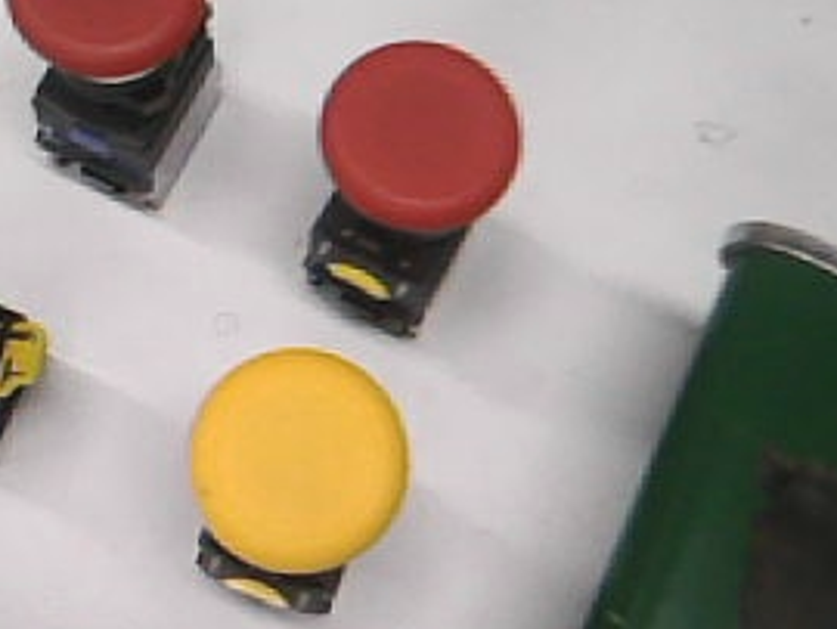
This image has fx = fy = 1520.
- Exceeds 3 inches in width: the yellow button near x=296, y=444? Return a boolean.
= False
